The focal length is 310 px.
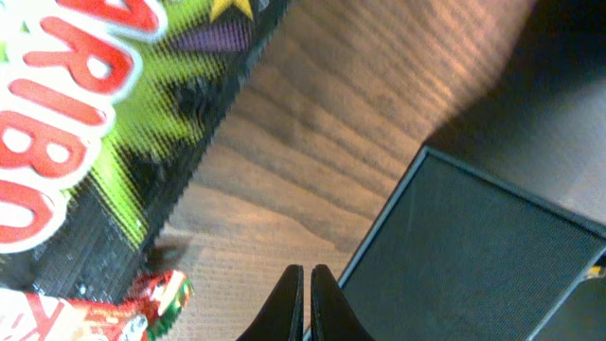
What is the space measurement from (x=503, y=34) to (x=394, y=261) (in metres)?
0.125

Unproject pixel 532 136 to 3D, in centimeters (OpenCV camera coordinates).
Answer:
(15.3, -2.3, 20.5)

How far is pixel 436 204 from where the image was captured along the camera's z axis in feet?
0.477

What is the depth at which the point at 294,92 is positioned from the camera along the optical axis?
0.115 m

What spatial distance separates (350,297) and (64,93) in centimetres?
15.4

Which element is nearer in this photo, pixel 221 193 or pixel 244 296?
pixel 221 193

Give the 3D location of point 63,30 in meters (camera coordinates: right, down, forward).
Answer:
(-0.057, -0.033, 0.071)

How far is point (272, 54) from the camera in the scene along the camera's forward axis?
0.105 meters

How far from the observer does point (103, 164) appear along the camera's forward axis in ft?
0.278

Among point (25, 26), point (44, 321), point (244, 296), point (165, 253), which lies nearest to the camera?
point (25, 26)

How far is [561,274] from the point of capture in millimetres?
102

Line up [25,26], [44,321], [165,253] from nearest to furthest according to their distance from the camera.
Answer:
[25,26]
[44,321]
[165,253]

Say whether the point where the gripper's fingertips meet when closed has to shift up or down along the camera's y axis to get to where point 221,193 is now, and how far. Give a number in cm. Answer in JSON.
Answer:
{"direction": "up", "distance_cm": 2.5}

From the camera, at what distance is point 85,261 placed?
0.090 m

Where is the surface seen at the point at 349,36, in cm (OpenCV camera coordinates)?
(1.7, -5.0, 11.5)

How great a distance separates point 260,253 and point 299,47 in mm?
90

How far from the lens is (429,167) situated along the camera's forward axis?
0.504 feet

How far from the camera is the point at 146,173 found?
9.2 centimetres

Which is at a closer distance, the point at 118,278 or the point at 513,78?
the point at 118,278

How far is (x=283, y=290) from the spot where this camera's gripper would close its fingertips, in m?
0.022

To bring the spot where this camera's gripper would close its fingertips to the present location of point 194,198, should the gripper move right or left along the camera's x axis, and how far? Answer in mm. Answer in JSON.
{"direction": "left", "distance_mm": 40}

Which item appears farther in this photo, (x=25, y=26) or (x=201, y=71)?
(x=201, y=71)

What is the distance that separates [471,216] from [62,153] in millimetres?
146

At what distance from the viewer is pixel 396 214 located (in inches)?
6.34

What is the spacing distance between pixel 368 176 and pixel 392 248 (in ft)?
0.131

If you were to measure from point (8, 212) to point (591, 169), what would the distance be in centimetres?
38.8

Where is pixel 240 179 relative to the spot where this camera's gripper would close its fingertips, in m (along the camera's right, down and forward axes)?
(-0.024, -0.030, 0.025)
